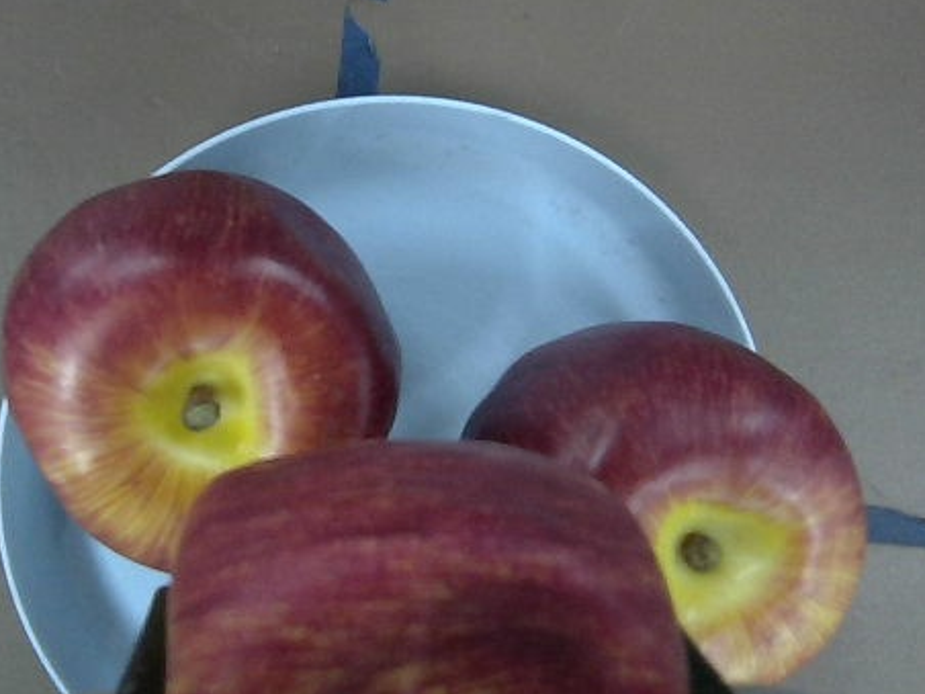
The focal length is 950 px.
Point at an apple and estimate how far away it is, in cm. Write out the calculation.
Position in the image: (197, 330)
Edge pixels: (29, 445), (347, 246)
Apparent size = sqrt((347 - 29)^2 + (445 - 246)^2) = 375 px
Real size ≈ 6.9 cm
Depth = focal length * real size / apparent size = 950 * 6.9 / 375 = 17.5 cm
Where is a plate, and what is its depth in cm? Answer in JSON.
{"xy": [502, 238], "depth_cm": 23.3}
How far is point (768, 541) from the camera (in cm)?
17.5
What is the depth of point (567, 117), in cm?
23.3
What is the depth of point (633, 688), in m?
0.104
